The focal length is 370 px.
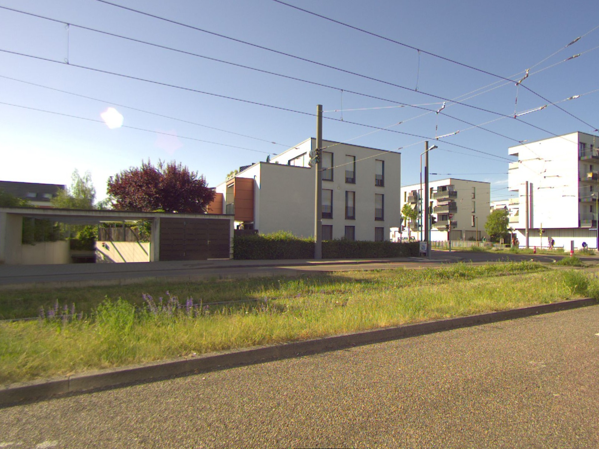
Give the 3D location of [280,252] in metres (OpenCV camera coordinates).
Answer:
(-1.18, 1.71, 23.57)

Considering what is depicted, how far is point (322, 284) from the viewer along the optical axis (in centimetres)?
1051

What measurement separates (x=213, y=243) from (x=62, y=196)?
41.2m

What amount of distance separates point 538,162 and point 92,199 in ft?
217

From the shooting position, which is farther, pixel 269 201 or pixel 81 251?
pixel 81 251

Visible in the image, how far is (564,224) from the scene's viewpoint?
53.1m

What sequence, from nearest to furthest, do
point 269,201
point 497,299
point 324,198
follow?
1. point 497,299
2. point 269,201
3. point 324,198

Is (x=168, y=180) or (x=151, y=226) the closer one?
(x=151, y=226)

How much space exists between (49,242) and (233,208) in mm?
13756

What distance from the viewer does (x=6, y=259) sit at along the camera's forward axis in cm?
1861

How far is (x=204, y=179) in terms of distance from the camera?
1147 inches

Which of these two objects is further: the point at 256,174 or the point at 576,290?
the point at 256,174

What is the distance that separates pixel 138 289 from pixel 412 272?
28.2 feet

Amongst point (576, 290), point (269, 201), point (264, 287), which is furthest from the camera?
point (269, 201)

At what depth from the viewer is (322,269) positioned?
14.8 meters

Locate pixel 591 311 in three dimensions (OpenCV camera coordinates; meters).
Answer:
(5.53, 1.58, 6.59)

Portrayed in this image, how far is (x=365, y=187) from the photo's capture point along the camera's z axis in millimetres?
31689

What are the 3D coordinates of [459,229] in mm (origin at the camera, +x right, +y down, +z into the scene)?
(33144, 1063, 74366)

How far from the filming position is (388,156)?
1300 inches

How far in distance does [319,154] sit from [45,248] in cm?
2037

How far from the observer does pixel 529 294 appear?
7482 mm

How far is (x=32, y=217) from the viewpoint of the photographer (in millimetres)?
24831

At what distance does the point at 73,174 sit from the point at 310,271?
169 ft
